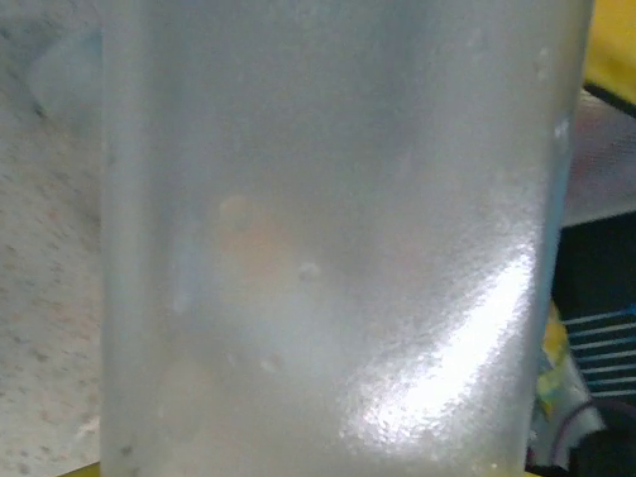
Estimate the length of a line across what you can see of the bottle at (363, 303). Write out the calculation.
Actual size ≈ 5.3 cm
Endpoints: (105, 302), (546, 304)
Size in the image = √((546 - 105)² + (304 - 302)²) = 441 px
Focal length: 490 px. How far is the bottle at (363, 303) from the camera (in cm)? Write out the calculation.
Depth = focal length × actual size / size in the image = 490 × 5.3 / 441 = 5.9 cm
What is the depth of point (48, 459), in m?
0.192
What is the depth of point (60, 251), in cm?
21.2
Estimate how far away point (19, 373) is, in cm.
19.1
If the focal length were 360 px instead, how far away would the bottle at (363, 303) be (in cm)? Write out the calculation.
Depth = focal length × actual size / size in the image = 360 × 5.3 / 441 = 4.3 cm
